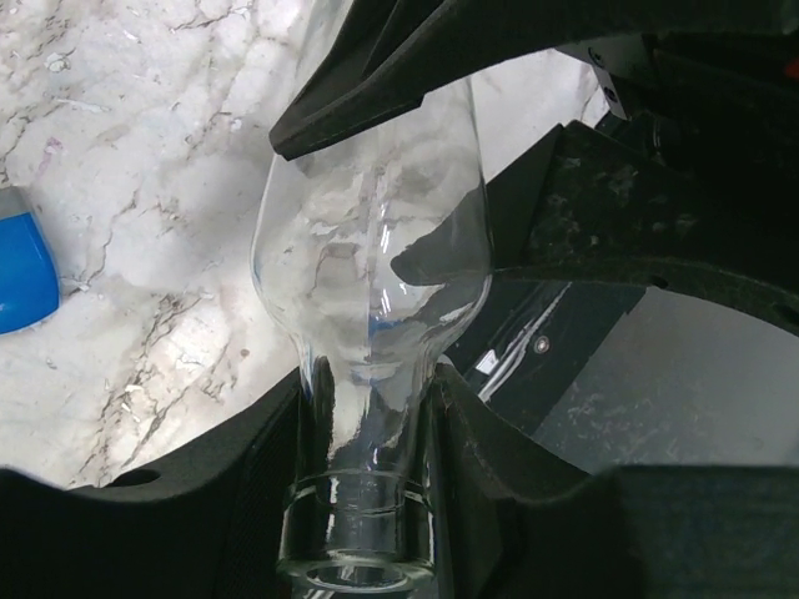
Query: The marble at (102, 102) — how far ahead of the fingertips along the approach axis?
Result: 13.2 cm
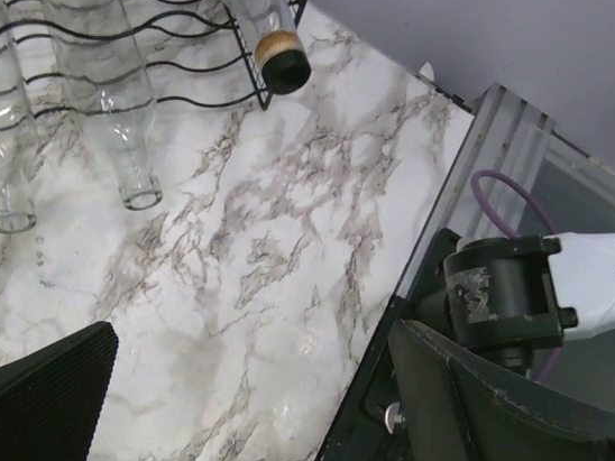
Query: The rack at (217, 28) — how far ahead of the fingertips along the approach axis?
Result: 41.1 cm
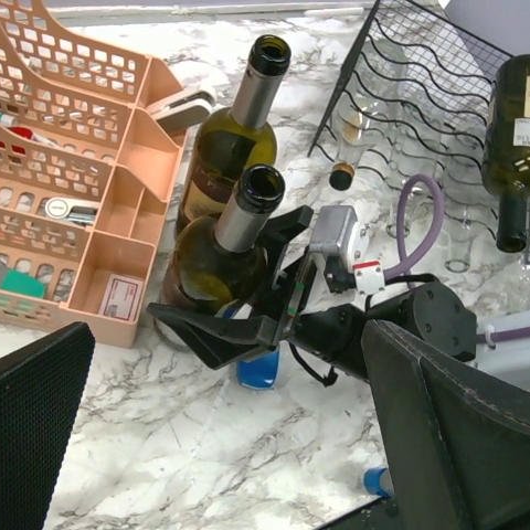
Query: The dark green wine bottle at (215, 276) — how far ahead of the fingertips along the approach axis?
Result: 13.8 cm
